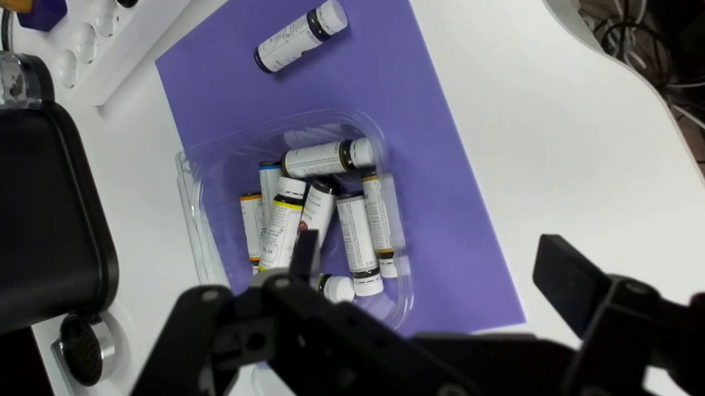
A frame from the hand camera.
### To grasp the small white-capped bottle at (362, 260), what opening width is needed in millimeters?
21

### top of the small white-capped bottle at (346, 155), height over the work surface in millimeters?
26

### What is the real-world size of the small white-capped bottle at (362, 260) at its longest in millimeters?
78

